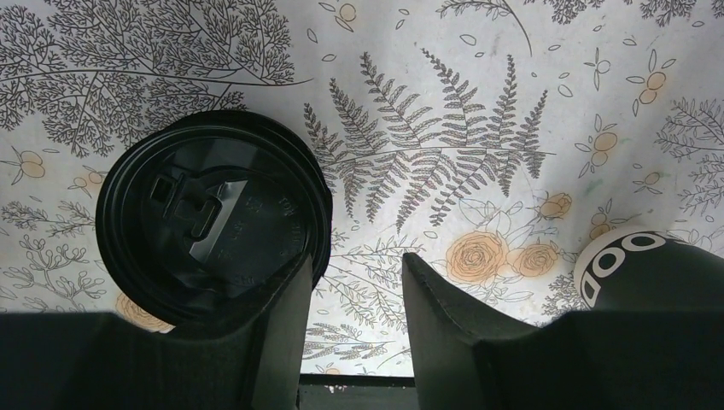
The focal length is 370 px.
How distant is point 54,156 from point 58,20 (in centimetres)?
6.8

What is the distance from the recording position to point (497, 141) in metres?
0.20

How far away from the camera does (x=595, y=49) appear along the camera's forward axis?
0.18 meters

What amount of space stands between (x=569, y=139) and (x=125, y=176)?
0.709 feet

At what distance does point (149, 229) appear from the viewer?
156mm

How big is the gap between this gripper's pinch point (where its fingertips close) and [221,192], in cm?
6.3

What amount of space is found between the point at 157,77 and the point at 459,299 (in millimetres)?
171

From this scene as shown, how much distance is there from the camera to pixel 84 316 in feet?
0.11

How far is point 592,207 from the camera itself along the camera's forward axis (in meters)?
0.22

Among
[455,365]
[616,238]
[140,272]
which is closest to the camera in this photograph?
[455,365]

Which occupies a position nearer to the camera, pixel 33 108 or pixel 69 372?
pixel 69 372

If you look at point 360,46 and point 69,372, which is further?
point 360,46

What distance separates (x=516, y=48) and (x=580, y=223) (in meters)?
0.12

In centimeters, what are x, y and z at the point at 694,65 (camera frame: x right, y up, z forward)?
(17.0, 7.4, 18.7)

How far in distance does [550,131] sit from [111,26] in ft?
0.73

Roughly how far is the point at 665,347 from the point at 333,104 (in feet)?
0.56

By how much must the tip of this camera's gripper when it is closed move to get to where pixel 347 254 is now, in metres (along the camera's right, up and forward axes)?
(-0.008, -0.010, 0.078)

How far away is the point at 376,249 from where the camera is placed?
0.747ft

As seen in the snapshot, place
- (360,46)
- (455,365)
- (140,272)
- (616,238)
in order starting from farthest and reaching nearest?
(616,238)
(360,46)
(140,272)
(455,365)

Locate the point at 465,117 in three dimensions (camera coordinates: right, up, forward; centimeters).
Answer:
(5.4, 4.8, 19.3)

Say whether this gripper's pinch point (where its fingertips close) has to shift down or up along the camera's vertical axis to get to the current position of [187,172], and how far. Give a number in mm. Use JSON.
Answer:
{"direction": "up", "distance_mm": 33}

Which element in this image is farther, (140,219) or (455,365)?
(140,219)

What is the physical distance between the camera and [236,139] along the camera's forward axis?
141 mm

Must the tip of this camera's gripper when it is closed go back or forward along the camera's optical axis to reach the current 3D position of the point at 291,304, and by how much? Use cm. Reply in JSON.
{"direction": "back", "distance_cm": 5.2}

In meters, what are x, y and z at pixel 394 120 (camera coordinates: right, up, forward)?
(0.016, 0.046, 0.191)

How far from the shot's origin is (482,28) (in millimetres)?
174

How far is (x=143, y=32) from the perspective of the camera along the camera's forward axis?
0.544 feet
